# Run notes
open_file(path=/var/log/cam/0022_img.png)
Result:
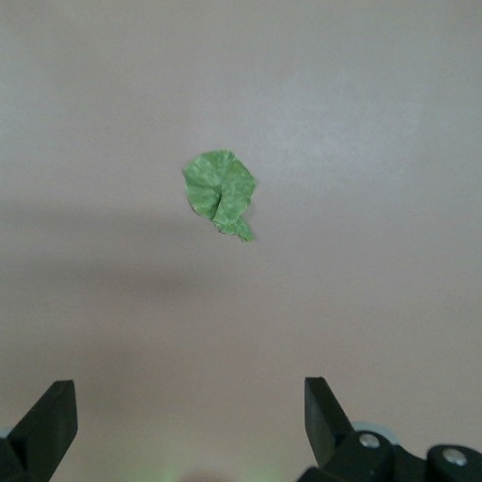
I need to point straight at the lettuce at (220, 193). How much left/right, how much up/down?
Jog 1.9cm right and 8.4cm up.
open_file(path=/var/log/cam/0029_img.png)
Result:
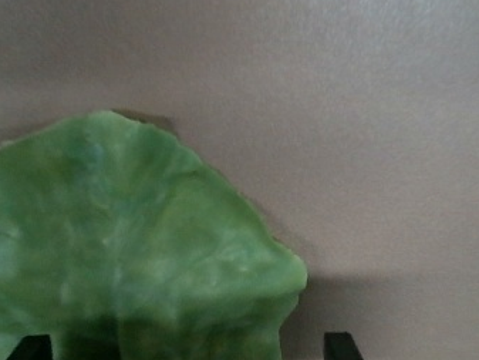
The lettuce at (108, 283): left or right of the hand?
From what I can see, left.
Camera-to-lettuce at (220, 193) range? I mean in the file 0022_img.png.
58.6cm from the camera.
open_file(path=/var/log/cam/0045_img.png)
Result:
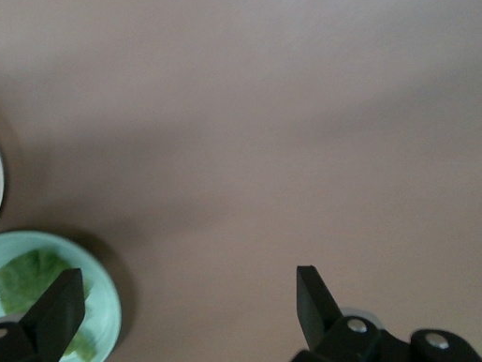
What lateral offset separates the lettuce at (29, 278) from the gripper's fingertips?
I'd say 19.1cm left.
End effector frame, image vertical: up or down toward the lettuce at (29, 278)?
In the picture, down.
